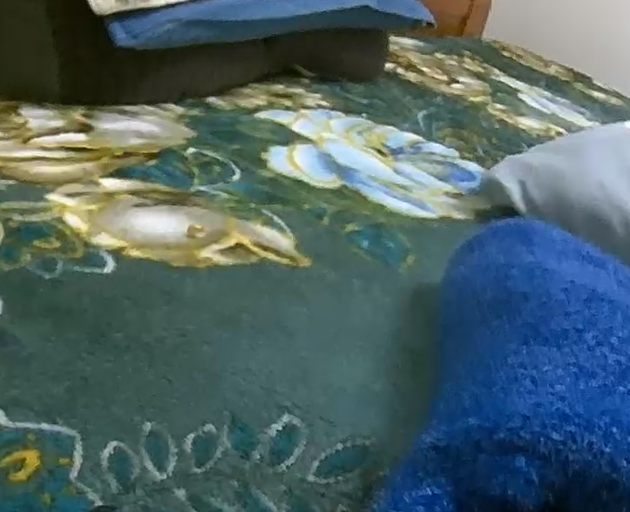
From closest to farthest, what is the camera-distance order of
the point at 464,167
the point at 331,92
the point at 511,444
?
the point at 511,444 < the point at 464,167 < the point at 331,92

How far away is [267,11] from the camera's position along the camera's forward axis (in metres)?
0.482

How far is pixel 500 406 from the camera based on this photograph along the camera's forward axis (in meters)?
0.145

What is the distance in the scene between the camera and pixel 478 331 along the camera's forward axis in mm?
189

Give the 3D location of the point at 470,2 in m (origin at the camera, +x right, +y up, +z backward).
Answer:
(0.352, 0.601, -1.410)

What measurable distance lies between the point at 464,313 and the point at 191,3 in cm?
32.3

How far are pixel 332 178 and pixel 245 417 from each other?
250 mm

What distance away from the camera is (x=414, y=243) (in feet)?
1.157

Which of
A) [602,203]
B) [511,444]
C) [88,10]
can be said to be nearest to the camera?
[511,444]

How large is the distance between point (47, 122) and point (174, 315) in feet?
0.766

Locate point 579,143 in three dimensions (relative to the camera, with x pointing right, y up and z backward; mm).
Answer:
(187, 86, -437)

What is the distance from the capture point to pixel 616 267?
0.209m

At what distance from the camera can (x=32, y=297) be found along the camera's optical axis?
0.750ft

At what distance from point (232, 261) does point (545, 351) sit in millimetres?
162

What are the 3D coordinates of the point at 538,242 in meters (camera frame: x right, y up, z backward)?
(0.077, 0.006, -0.217)

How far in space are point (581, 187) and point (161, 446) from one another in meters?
0.306

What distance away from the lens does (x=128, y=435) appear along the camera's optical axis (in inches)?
6.84

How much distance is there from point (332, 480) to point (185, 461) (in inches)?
1.65

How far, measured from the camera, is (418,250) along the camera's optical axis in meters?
0.346

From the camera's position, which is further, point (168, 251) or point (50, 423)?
point (168, 251)

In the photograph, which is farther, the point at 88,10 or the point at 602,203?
the point at 88,10

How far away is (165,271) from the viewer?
0.879ft

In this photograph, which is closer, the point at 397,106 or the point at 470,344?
the point at 470,344
